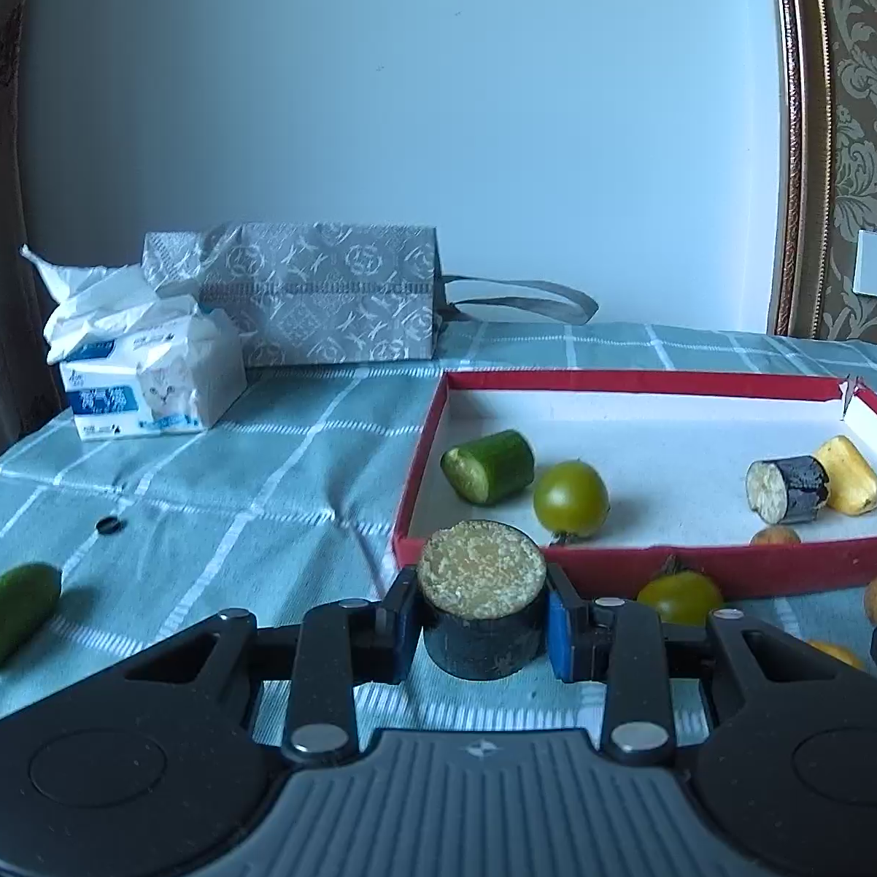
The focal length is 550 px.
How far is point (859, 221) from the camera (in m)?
0.559
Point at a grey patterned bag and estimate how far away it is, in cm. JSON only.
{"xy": [306, 295], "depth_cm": 45.9}
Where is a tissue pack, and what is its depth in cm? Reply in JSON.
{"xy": [148, 363], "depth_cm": 33.8}
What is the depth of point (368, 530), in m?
0.267
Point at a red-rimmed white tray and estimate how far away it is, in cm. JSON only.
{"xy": [670, 443], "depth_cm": 33.6}
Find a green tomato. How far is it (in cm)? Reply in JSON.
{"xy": [569, 492], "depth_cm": 24.3}
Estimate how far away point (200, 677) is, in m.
0.073
